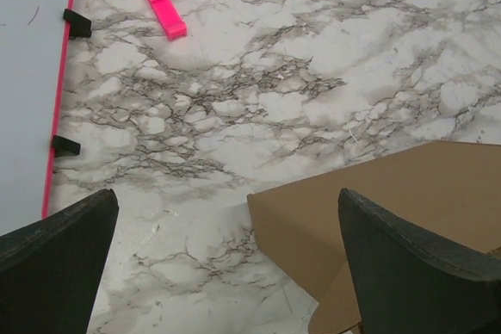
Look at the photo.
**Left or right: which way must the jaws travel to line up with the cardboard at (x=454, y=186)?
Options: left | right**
right

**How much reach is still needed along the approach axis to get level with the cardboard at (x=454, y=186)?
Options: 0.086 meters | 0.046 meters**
0.086 meters

